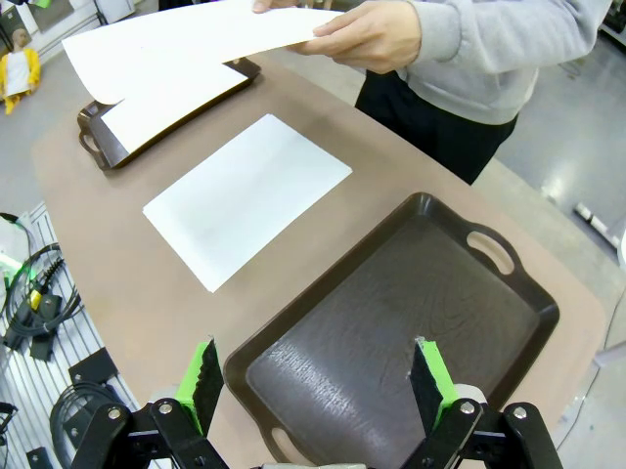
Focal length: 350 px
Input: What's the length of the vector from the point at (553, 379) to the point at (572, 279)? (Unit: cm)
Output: 16.8
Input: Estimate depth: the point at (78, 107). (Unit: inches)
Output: 28.6
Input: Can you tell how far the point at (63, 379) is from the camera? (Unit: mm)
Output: 555
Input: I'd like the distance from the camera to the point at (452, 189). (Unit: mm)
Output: 545
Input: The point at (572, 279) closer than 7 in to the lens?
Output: no
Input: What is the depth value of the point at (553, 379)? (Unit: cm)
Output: 39.2
